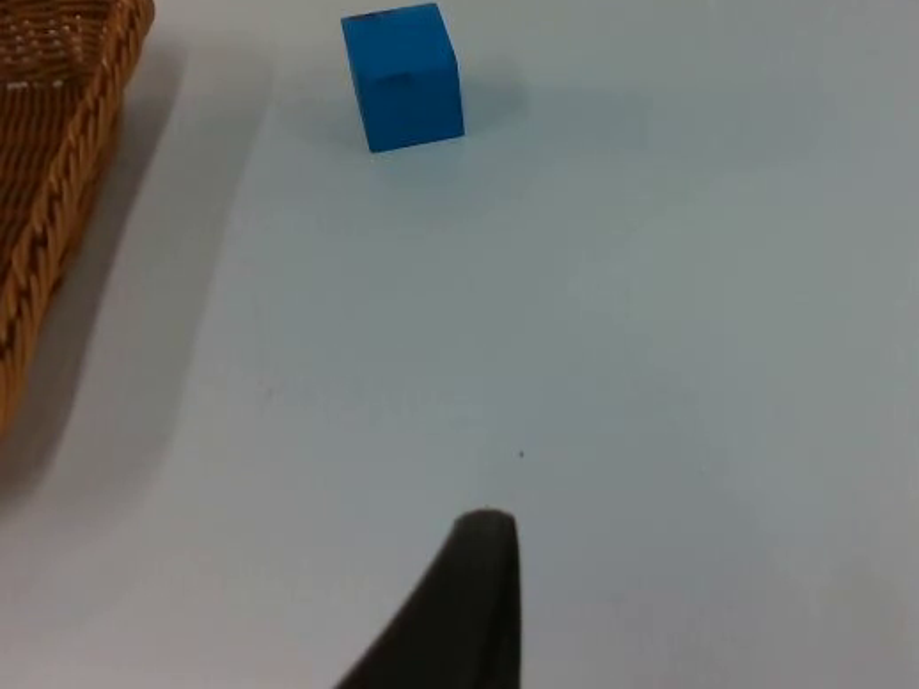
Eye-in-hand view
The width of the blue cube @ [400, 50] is 0.050 m.
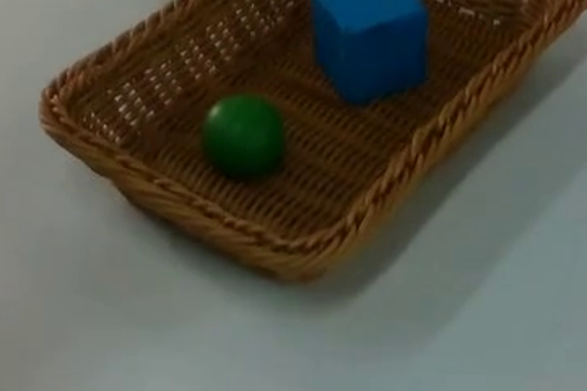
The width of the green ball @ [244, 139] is 0.042 m.
